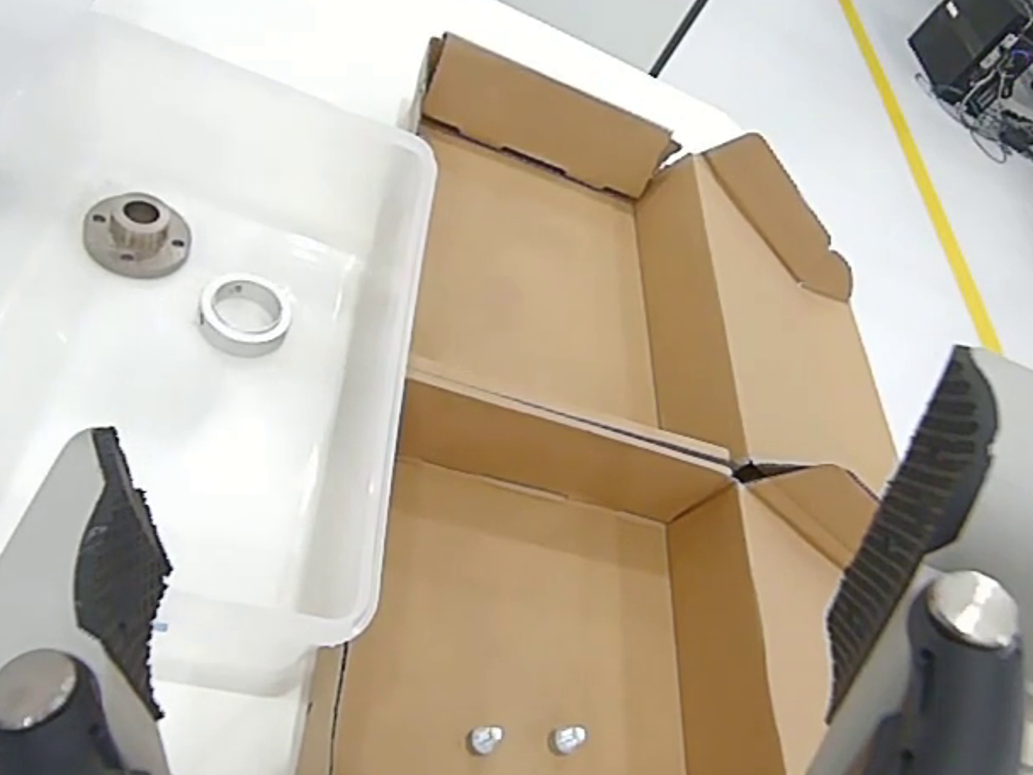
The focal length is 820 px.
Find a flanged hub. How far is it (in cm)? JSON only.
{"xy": [141, 228], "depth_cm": 43.9}
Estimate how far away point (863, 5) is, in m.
3.874
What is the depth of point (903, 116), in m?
3.253
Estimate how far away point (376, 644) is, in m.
0.395
